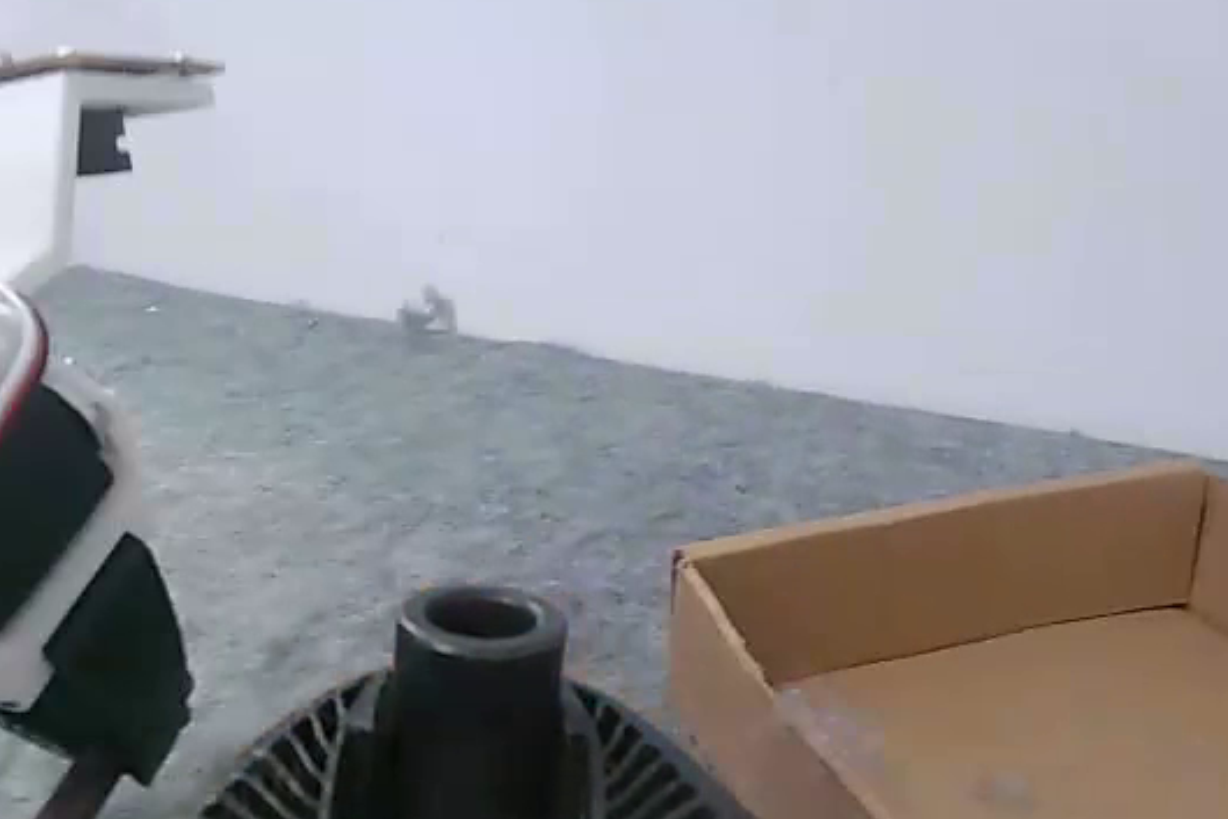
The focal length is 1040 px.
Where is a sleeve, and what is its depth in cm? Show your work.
Position in the image: (467, 789)
Edges: (382, 756), (560, 765)
Apparent size = sqrt((560 - 382)^2 + (765 - 756)^2) = 178 px
Actual size ≈ 1.9 cm
Depth = focal length * actual size / apparent size = 1040 * 1.9 / 178 = 11.1 cm
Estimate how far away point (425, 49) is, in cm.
52.0
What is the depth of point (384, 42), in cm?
53.3
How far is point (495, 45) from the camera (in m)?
0.497
